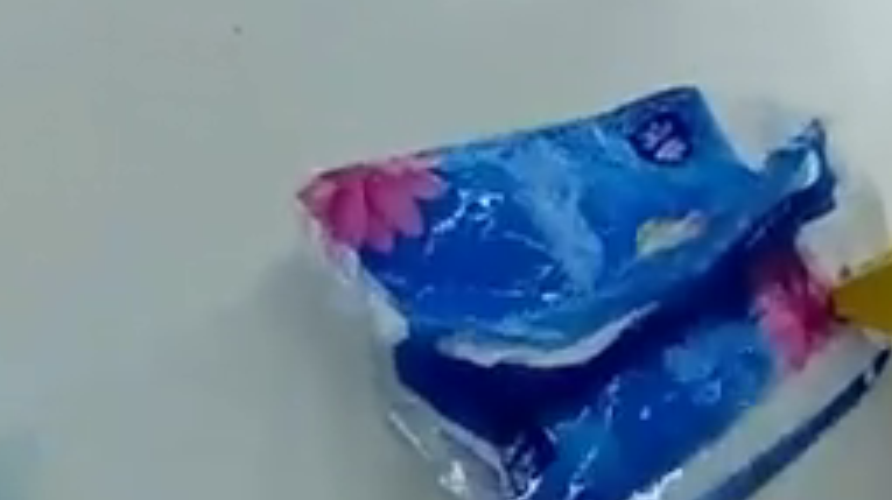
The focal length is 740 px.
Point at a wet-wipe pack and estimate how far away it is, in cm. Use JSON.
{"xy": [596, 291], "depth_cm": 16.5}
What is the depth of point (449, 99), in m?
0.217
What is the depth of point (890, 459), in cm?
17.2
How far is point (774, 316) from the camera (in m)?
0.186
